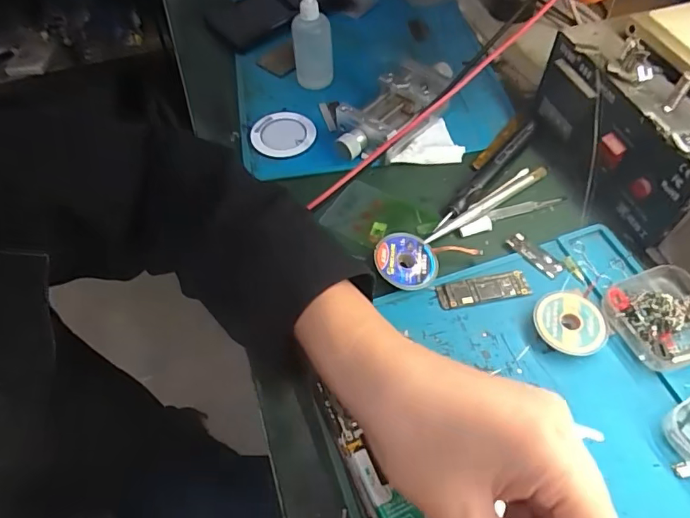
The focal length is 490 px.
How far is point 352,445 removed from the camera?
0.922 feet

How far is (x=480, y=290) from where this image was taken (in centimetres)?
34.3

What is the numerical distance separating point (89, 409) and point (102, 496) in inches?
2.92

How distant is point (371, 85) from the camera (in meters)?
0.482

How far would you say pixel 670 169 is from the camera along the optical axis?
314 mm

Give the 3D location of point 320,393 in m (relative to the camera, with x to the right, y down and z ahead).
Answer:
(-0.015, 0.081, 0.299)

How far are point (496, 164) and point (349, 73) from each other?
0.605 ft

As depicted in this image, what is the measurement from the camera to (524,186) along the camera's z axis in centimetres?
39.8

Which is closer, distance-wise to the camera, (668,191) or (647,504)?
(647,504)

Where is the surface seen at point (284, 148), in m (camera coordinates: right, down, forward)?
(-0.054, -0.097, 0.433)

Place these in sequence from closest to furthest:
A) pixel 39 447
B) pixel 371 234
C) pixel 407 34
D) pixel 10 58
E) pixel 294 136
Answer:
pixel 39 447, pixel 371 234, pixel 294 136, pixel 407 34, pixel 10 58

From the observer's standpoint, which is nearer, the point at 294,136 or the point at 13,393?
the point at 13,393

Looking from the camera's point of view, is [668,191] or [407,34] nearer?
[668,191]

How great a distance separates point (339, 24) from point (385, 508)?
1.559 feet

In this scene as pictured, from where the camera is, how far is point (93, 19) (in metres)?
0.908

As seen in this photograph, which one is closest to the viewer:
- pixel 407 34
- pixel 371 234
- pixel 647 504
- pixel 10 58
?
pixel 647 504

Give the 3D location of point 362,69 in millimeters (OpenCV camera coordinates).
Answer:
(17, -188, 488)

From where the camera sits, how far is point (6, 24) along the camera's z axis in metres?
0.915

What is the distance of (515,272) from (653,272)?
0.089 metres

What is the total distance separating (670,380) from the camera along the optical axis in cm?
30.0

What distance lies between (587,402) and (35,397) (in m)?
0.330

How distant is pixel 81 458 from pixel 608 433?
1.125ft

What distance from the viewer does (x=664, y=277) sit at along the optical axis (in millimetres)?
335
